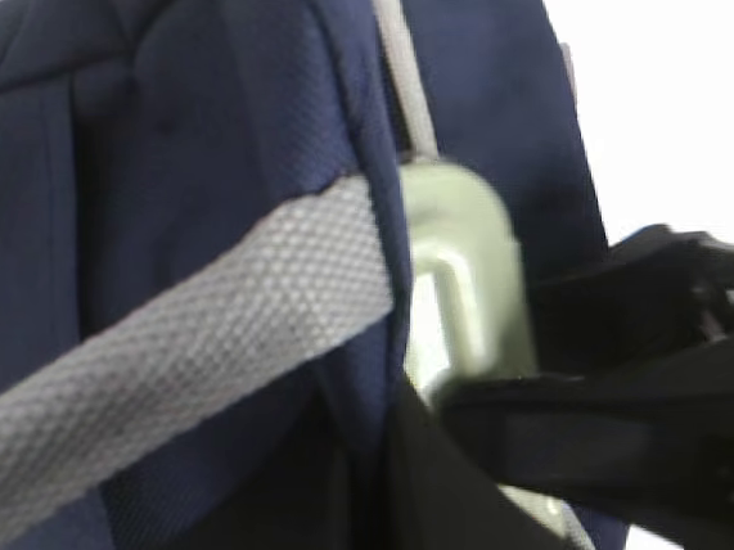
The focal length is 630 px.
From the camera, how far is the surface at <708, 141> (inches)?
around 20.2 in
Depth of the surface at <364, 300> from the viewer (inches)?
around 3.6 in
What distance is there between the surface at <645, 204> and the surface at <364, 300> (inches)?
around 16.7 in
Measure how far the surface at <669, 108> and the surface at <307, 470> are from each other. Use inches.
around 19.3 in
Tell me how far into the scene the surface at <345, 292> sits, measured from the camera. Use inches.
around 3.5 in
